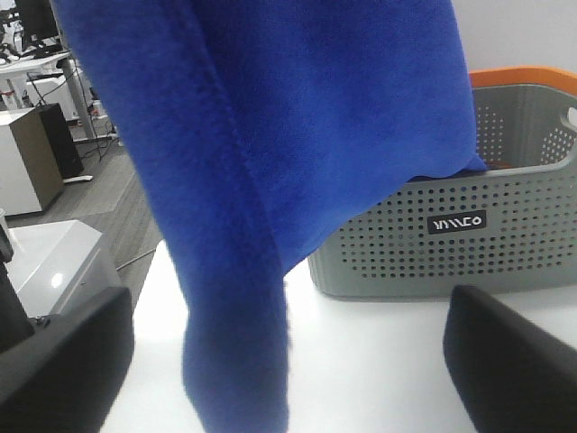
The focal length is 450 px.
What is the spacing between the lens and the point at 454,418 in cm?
34.7

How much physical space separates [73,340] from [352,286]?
391mm

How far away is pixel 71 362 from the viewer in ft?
0.292

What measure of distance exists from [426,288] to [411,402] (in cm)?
12.0

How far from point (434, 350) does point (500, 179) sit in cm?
15.9

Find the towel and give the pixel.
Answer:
(270, 135)

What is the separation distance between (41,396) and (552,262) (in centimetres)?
44.8

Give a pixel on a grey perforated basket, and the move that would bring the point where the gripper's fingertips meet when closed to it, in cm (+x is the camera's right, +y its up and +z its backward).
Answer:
(450, 226), offset (14.5, 0.8, -28.6)

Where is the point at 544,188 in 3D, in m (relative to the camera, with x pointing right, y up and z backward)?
(0.213, 0.011, -0.379)

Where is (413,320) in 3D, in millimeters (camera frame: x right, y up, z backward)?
(119, -115, -434)

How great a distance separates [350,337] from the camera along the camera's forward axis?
431mm

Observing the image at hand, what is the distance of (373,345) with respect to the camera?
41.9 cm

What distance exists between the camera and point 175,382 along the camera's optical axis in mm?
421

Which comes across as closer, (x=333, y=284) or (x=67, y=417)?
(x=67, y=417)

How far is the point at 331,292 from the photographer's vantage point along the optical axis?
0.471m

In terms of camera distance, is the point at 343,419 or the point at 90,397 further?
the point at 343,419

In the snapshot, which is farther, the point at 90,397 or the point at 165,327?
the point at 165,327

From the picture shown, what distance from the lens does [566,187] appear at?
0.378 metres

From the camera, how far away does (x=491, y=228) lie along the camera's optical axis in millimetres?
404
